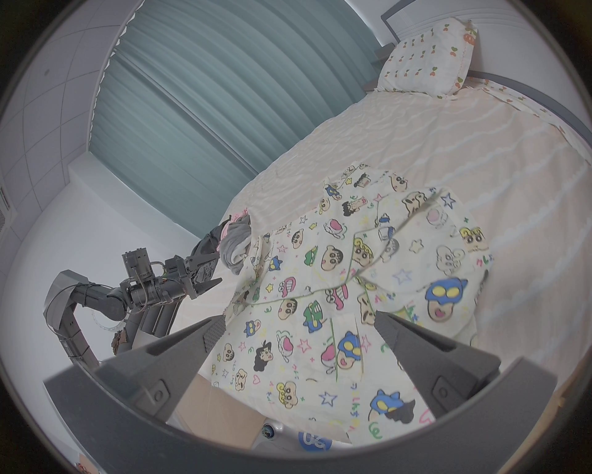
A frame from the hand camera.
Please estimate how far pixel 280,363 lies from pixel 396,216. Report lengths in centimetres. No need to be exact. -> 32
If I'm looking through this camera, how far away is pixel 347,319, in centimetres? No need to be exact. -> 21
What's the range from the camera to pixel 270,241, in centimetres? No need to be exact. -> 49
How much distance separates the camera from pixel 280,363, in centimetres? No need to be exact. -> 24
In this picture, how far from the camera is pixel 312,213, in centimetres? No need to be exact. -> 43
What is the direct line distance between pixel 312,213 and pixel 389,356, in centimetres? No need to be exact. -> 36
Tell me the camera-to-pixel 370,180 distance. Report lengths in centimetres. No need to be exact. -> 34
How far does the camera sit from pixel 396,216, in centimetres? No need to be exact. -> 24
